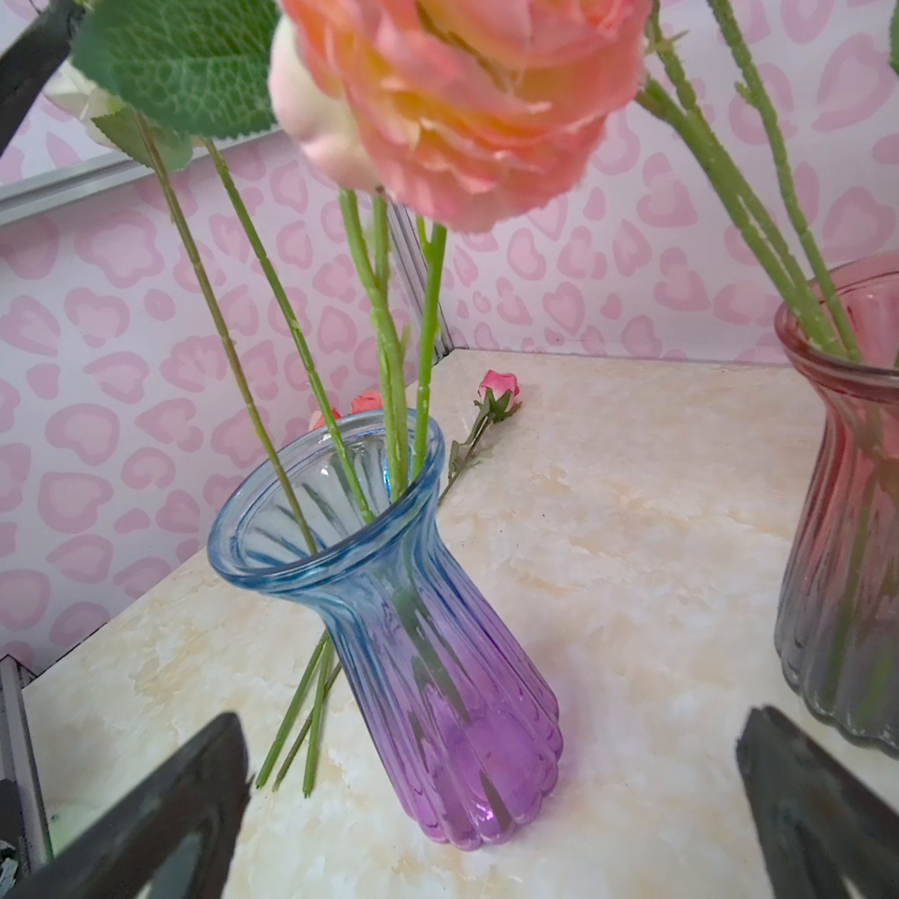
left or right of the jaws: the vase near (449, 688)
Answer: left
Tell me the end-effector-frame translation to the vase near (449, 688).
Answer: Left: 2.1 centimetres, then down: 10.6 centimetres, then forward: 9.9 centimetres.
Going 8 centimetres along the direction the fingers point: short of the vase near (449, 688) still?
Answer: Yes.
